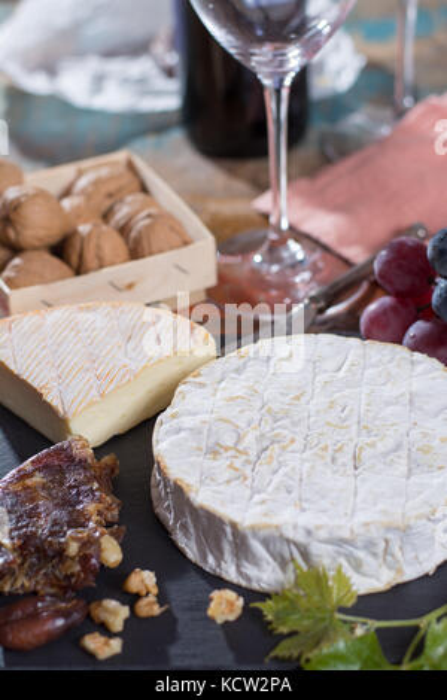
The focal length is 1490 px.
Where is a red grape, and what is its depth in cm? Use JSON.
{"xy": [388, 319], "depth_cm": 66.9}
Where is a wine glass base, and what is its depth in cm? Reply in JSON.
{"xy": [271, 277], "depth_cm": 74.8}
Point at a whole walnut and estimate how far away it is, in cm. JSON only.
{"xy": [106, 186], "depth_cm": 75.9}
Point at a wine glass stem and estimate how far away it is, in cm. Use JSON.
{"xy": [277, 154], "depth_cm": 73.0}
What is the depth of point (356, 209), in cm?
79.4
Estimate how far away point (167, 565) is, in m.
0.581
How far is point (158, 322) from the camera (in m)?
0.661
